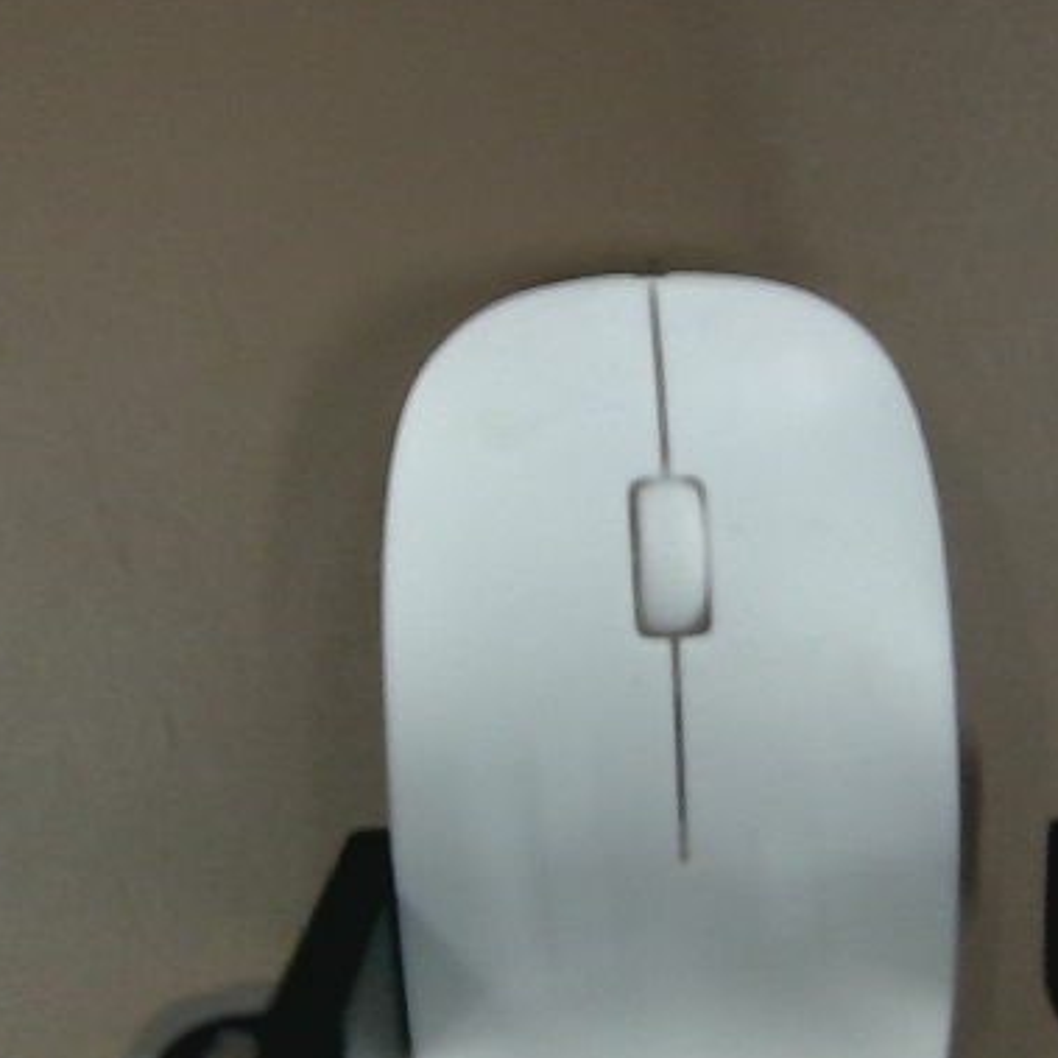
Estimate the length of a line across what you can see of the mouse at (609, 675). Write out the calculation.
Actual size ≈ 6.0 cm
Edges: (386, 675), (953, 675)
Size in the image = 953 − 386 = 567 px
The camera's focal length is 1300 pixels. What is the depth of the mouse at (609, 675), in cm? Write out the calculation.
Depth = focal length × actual size / size in the image = 1300 × 6.0 / 567 = 13.8 cm
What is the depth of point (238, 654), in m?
0.151
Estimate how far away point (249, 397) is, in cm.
14.6
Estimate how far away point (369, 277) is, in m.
0.145
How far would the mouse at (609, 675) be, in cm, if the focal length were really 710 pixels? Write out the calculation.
Depth = focal length × actual size / size in the image = 710 × 6.0 / 567 = 7.5 cm
